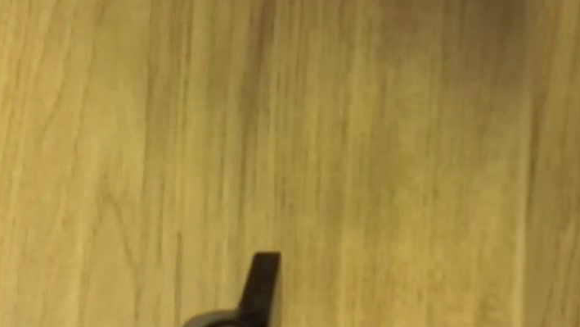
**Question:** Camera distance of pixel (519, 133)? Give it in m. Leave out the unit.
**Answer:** 0.269

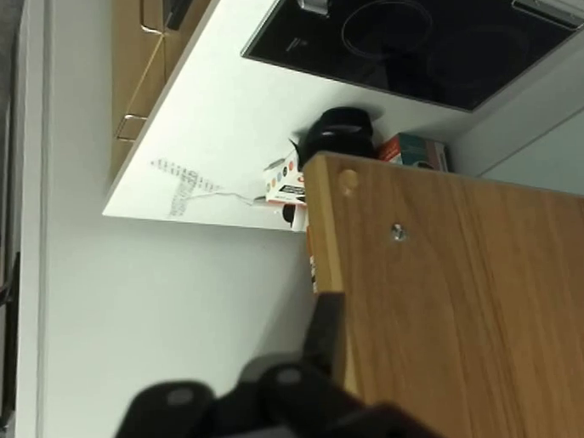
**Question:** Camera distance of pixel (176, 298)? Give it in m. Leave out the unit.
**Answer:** 1.570

